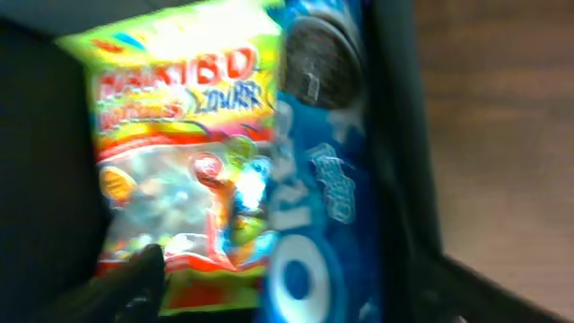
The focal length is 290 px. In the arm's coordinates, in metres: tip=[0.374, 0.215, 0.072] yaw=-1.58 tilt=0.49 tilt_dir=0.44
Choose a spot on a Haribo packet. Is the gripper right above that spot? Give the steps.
Haribo packet: at (179, 135)
Where the gripper would land: (283, 267)
Offset right in the picture ≈ -0.074 m
Offset up in the picture ≈ 0.050 m
Picture right, in the arm's axes = (cos(yaw), sin(yaw)) = (cos(-1.58), sin(-1.58)) = (-0.009, -1.000)
Picture up, in the arm's axes = (-sin(yaw), cos(yaw)) = (1.000, -0.009)
Move = offset right * picture right + offset up * picture up = -0.074 * (-0.009, -1.000) + 0.050 * (1.000, -0.009) = (0.051, 0.074) m
New position = tip + move = (0.374, 0.215) + (0.051, 0.074) = (0.425, 0.289) m
Length of the move = sqrt(0.051^2 + 0.074^2) = 0.090 m
Lined up (within 0.02 m)? 0.090 >= 0.02, so no
